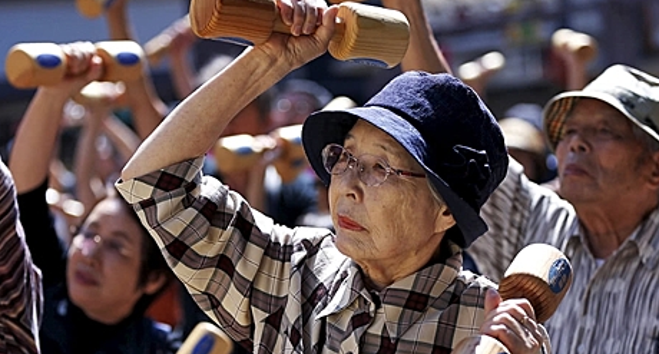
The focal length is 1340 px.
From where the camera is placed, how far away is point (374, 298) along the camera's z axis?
245 centimetres

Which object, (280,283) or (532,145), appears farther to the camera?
(532,145)

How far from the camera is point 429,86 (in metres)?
2.43

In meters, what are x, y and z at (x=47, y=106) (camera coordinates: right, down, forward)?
(-0.73, -0.18, 3.45)

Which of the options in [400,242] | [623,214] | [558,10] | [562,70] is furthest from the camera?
[562,70]

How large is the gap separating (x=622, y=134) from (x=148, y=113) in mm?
1870

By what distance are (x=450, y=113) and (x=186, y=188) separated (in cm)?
50

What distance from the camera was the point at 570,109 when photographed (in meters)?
3.63

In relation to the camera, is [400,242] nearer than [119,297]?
Yes

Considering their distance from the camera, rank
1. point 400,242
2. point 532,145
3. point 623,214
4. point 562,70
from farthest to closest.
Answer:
point 562,70 > point 532,145 > point 623,214 > point 400,242

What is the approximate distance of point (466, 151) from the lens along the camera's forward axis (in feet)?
7.87

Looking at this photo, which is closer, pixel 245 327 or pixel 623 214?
pixel 245 327

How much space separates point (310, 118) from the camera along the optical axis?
8.30 ft

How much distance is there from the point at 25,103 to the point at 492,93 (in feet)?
18.1

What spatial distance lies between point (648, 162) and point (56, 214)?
255 centimetres

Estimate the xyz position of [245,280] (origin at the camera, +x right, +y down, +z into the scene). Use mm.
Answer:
(-159, 195, 2526)

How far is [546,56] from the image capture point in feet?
47.8

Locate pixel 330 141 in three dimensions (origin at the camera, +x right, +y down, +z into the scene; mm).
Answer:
(1, -69, 2559)

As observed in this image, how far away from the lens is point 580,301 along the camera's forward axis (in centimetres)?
337

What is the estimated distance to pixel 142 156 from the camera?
8.11ft

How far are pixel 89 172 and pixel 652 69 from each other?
7954mm

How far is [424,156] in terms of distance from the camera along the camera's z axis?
235cm

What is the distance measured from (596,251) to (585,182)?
181mm
